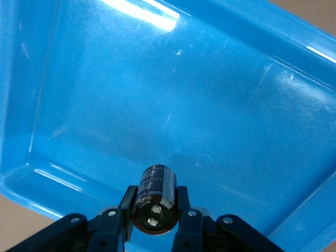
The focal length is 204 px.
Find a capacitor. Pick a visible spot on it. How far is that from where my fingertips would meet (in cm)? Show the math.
Where the fingertips would meet: at (156, 205), depth: about 16.4 cm
Capacitor: at (156, 196), depth: about 12.3 cm
Forward = object depth - fingertip depth = 12.3 - 16.4 = -4.1 cm
Right of the fingertips: about 0.2 cm
Down from the fingertips: about -2.1 cm
Total distance = sqrt(forward^2 + right^2 + down^2) = sqrt((-4.1)^2 + 0.2^2 + (-2.1)^2) = 4.6 cm
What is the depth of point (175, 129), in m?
0.195
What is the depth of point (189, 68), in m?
0.172
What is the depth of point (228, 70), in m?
0.169
